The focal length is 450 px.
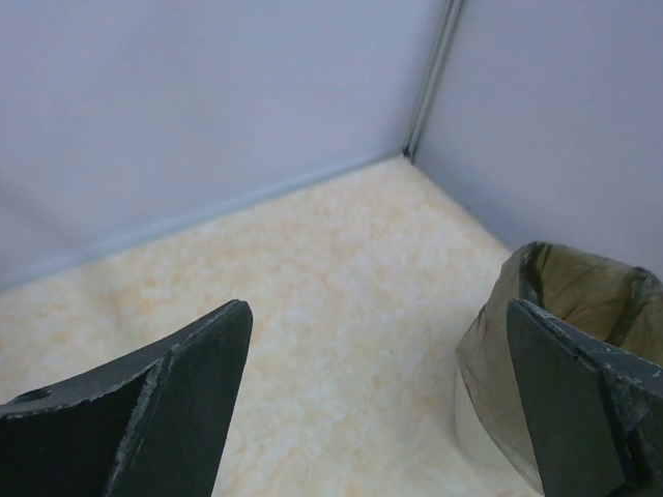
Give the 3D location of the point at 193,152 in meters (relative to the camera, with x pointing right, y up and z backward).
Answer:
(-0.232, 0.163, -0.786)

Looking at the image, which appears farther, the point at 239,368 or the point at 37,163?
the point at 37,163

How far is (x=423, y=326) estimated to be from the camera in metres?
0.763

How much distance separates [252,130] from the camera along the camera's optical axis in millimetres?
825

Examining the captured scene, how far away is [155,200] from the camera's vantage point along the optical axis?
31.77 inches

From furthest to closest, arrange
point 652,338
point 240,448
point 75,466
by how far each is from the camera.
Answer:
point 240,448, point 652,338, point 75,466

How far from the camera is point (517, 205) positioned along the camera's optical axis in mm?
937

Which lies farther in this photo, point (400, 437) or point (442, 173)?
point (442, 173)

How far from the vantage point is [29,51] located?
0.560 meters

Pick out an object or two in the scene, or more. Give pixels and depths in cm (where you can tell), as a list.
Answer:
- bag (595,300): 57.8 cm
- cream bin wall (481,435)

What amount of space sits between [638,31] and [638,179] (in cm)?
23.5

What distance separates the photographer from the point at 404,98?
1.010 metres

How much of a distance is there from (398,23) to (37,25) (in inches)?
22.89

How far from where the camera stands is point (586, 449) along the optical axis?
86 millimetres

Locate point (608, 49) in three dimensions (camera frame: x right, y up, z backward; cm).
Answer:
(44.7, 32.3, -67.4)

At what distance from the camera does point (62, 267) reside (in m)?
0.760

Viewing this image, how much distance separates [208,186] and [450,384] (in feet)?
1.814

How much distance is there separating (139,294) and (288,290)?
234 mm
